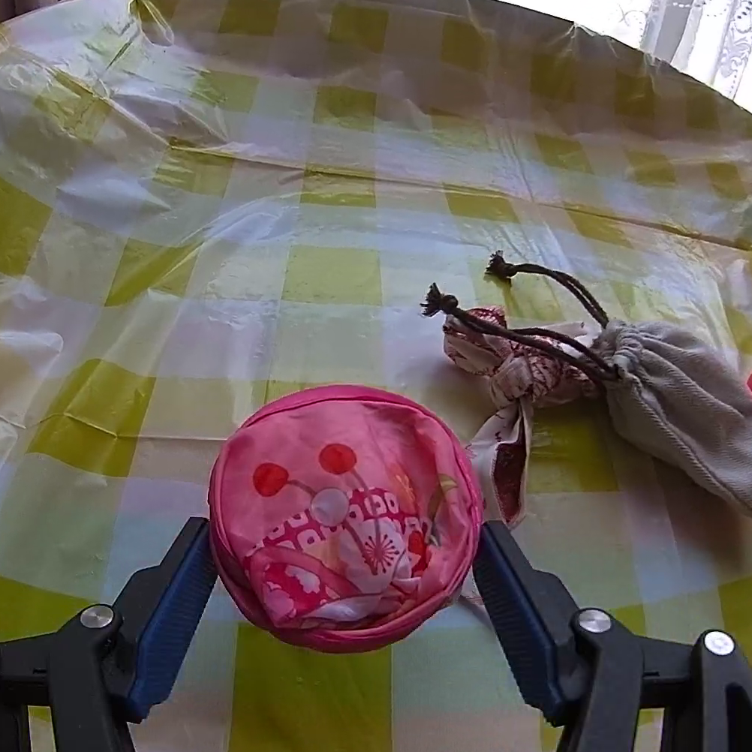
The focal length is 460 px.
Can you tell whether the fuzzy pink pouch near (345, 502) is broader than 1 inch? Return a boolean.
True
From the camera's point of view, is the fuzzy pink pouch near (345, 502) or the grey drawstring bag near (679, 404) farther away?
The grey drawstring bag is further away.
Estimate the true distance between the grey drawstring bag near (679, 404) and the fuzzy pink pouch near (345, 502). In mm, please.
Straight line: 173 millimetres.
